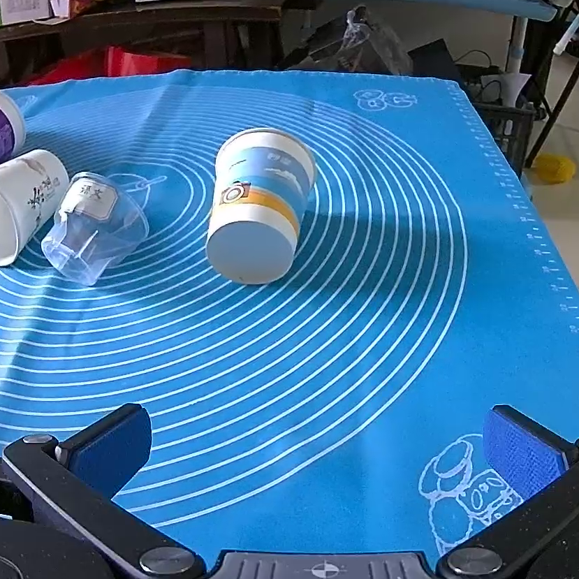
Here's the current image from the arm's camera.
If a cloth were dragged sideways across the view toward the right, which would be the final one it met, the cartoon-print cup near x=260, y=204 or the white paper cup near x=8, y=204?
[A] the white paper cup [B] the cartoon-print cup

[B]

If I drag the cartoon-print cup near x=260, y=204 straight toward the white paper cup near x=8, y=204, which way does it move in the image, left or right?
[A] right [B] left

[B]

